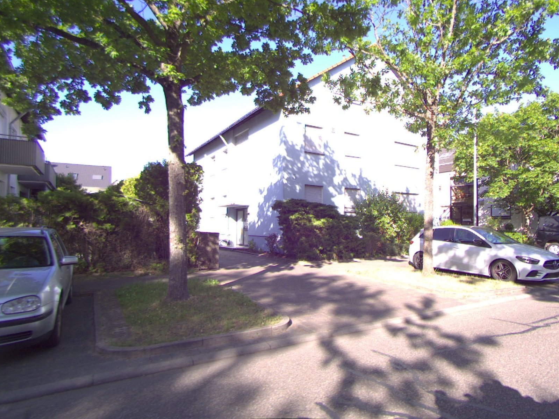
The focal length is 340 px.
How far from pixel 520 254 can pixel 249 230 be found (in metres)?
12.4

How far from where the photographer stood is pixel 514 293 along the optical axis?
7.64 meters

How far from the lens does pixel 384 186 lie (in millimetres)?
16924

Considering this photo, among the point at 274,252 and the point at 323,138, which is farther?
the point at 323,138

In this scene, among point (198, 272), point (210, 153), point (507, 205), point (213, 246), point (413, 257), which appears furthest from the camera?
point (507, 205)

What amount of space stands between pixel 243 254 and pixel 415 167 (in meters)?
11.7

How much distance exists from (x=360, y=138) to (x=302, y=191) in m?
4.64

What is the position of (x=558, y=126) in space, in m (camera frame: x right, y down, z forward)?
(15.78, -4.50, 18.98)

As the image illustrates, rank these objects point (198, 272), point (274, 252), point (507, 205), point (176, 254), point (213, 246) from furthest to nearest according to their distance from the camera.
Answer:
point (507, 205)
point (274, 252)
point (213, 246)
point (198, 272)
point (176, 254)

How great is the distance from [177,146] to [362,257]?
9.67 metres

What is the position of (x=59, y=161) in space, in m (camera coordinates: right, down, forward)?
(-34.03, -7.20, 54.51)

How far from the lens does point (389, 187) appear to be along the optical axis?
1894cm

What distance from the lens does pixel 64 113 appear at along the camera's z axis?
837 centimetres

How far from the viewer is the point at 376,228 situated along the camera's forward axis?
16091 millimetres

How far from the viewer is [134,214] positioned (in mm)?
10153

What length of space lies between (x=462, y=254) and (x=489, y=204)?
822 inches

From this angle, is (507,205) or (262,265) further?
(507,205)

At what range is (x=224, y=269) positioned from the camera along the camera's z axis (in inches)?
416

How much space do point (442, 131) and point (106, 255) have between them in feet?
32.3

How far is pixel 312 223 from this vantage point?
496 inches

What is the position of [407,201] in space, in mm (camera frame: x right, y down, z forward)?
(7492, -469, 19864)

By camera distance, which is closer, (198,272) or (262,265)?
(198,272)

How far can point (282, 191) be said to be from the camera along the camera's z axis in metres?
15.6
